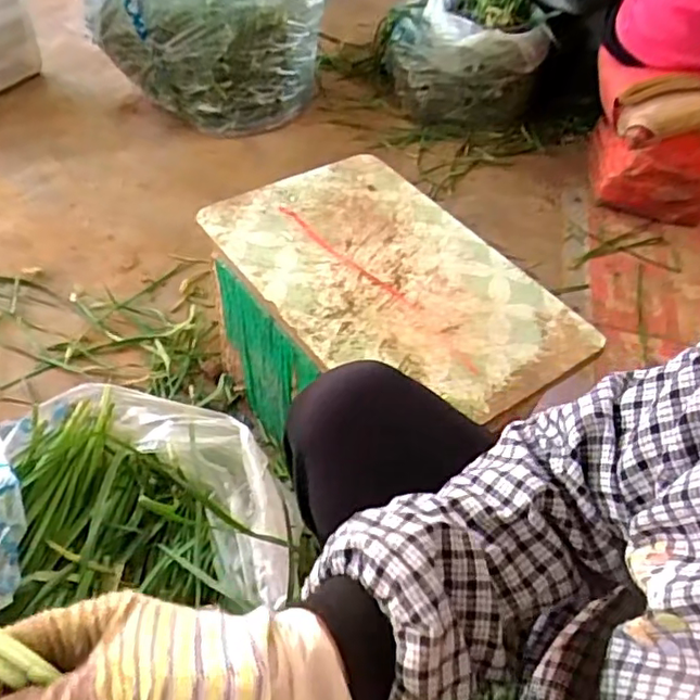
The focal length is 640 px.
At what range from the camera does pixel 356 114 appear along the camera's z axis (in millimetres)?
1923

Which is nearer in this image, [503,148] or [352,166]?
[352,166]

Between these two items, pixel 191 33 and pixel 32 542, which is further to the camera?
pixel 191 33

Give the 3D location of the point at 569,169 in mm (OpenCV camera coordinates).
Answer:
(581, -477, 1686)

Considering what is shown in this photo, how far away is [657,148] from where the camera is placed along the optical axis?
53.39 inches

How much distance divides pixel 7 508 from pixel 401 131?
1516 mm

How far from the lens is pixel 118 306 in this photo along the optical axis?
1197mm

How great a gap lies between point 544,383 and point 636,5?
973 mm

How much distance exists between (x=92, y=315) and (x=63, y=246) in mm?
233

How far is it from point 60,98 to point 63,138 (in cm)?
54.7

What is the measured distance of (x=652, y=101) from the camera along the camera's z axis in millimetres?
1268

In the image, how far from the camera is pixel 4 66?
72.60 inches

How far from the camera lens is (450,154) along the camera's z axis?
1689mm

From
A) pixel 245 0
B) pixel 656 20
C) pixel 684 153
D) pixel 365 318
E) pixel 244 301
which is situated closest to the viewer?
pixel 365 318

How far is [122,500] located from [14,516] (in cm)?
11.8

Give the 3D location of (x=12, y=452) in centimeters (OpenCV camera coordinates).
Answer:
(-35.3, 10.7, 68.2)

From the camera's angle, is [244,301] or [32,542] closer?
[32,542]

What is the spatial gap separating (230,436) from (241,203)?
348 mm

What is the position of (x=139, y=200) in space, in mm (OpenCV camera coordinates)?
(-478, -340, 1477)

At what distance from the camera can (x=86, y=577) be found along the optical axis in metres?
0.62

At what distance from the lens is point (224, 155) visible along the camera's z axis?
1.65 metres

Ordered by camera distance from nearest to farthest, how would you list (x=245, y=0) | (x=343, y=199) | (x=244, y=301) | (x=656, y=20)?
(x=244, y=301), (x=343, y=199), (x=656, y=20), (x=245, y=0)

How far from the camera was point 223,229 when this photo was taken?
862 mm
